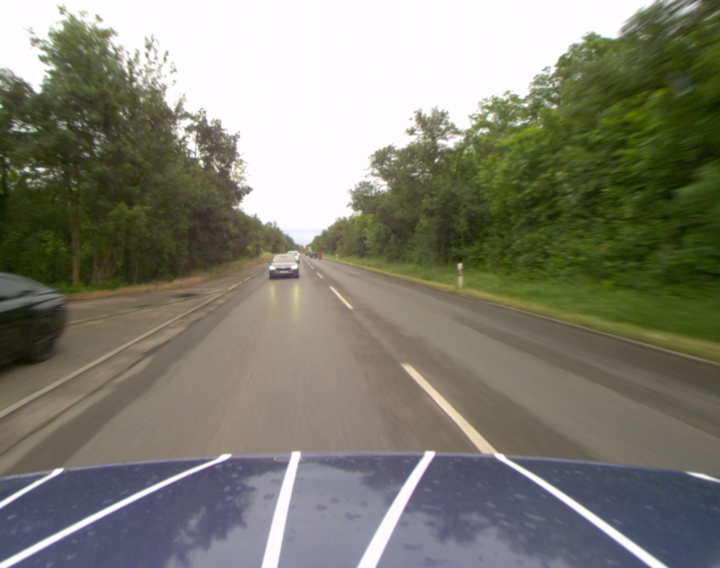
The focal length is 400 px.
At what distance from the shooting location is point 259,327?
8.71 m

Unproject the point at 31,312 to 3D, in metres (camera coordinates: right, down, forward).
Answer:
(-4.73, 0.43, 5.03)

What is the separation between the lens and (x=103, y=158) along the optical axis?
13.2 metres

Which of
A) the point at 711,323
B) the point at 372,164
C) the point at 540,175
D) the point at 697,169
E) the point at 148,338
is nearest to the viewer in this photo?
the point at 148,338

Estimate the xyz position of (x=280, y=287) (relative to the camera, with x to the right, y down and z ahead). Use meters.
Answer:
(-3.80, 0.15, 17.97)

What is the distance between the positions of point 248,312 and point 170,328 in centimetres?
257

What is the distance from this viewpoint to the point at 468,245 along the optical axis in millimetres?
23441

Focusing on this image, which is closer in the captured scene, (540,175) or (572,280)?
(572,280)

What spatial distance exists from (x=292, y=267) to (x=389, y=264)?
13891mm

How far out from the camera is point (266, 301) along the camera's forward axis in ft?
43.6

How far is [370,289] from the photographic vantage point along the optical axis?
1739cm

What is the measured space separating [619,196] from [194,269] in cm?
2335

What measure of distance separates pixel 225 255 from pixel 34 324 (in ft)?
93.0

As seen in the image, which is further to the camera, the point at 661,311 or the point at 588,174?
the point at 588,174

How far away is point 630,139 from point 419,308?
9.67 meters

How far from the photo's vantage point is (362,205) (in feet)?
117

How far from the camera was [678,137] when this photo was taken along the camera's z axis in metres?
11.4

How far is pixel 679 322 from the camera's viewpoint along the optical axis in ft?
31.4

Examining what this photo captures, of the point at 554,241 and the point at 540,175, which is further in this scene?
the point at 540,175

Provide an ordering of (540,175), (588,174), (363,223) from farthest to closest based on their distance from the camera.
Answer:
(363,223) → (540,175) → (588,174)

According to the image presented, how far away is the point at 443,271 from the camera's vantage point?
77.7ft

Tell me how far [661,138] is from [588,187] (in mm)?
2730

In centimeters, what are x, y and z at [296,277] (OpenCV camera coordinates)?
(-407, -38, 2377)
